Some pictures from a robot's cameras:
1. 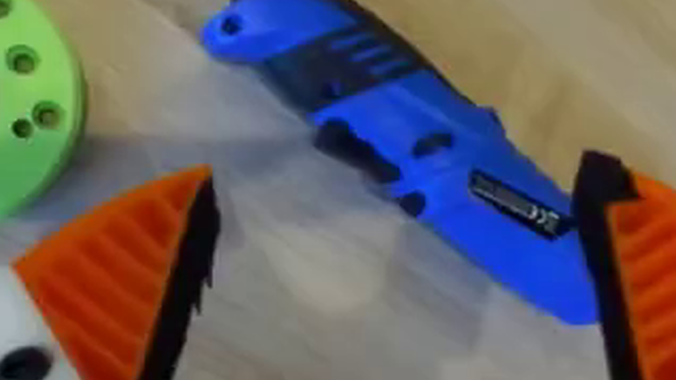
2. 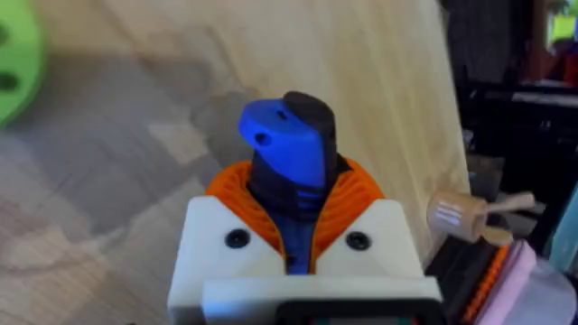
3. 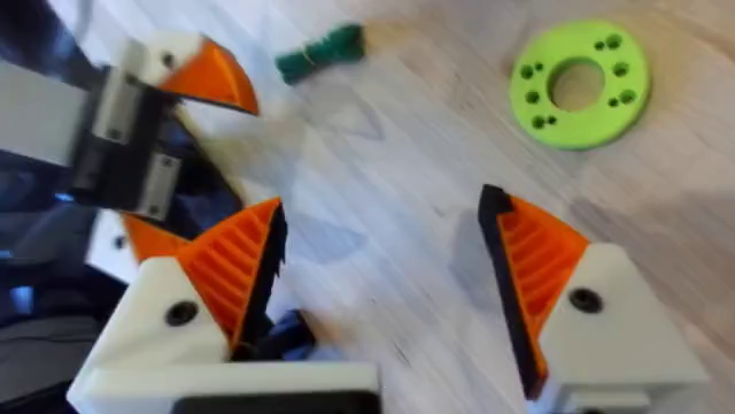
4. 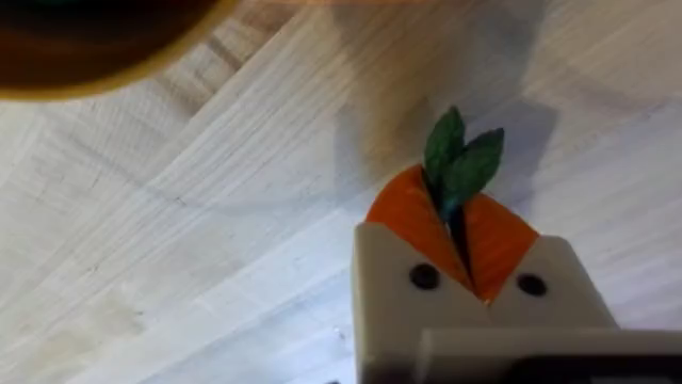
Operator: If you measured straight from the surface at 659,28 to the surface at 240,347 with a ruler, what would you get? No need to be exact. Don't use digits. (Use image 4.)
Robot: thirty-three centimetres
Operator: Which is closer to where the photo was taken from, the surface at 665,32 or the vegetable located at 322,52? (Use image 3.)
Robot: the surface at 665,32
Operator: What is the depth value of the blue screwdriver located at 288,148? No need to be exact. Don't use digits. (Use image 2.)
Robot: fourteen centimetres
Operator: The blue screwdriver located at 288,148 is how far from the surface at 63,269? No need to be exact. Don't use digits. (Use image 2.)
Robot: fourteen centimetres
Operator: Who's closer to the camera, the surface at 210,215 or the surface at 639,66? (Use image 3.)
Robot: the surface at 639,66
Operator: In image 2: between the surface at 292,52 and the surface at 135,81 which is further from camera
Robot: the surface at 292,52
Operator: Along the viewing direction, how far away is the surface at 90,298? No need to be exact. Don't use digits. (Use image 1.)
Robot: fourteen centimetres
